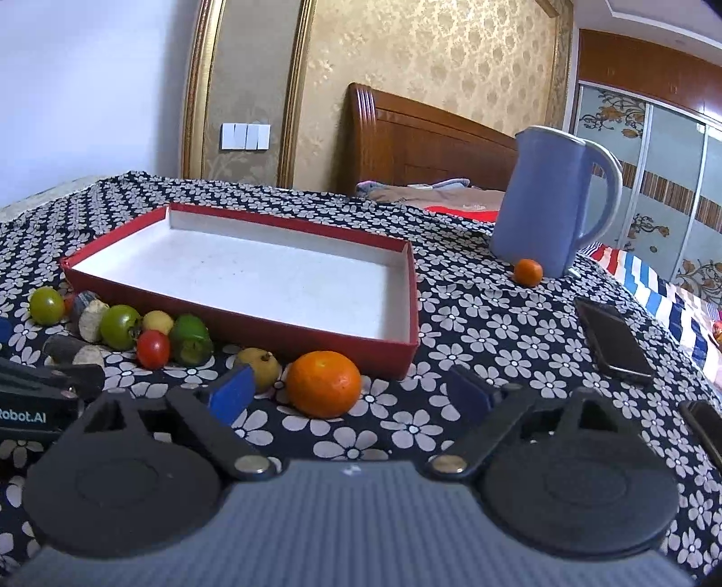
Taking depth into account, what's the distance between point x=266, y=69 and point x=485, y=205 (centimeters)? approx 108.7 centimeters
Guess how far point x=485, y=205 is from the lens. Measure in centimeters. Point x=485, y=205 sits about 142.3 centimeters away.
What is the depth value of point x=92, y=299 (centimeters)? I'd estimate 20.4 centimeters.
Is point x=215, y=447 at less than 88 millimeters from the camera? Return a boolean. true
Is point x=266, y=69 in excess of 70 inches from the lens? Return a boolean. false
